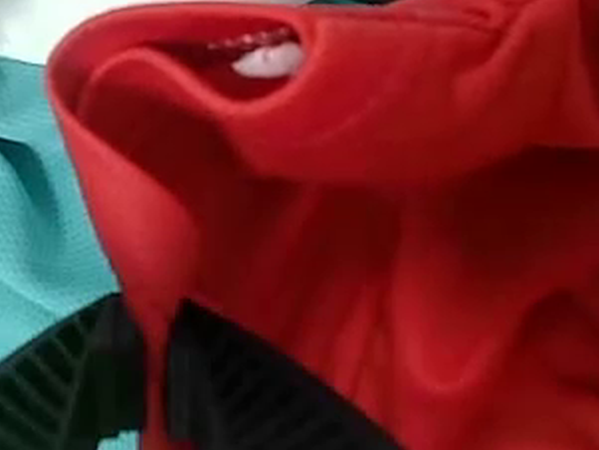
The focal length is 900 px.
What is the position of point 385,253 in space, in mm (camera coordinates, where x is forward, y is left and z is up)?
(153, -14, -5)

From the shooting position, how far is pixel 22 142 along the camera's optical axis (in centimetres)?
15.3

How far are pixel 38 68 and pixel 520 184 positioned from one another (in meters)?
0.08

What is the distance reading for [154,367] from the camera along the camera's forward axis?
12.8 cm

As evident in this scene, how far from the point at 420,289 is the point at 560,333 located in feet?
0.08

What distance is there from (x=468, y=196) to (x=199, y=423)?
62 mm

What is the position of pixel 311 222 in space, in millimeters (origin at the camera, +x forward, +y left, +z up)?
(147, -2, 0)

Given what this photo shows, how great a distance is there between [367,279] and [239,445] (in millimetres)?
58

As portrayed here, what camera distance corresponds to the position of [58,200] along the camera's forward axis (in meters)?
0.15

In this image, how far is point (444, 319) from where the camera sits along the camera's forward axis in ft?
0.50

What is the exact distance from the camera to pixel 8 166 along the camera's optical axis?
0.15 m

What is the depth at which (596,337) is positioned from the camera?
0.15 metres

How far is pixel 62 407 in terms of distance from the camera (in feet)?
0.35

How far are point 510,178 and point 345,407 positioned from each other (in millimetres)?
58

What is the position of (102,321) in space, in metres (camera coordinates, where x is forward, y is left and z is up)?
(0.124, 0.027, -0.014)

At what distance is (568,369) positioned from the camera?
156 mm

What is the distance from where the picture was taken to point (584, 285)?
15.3cm
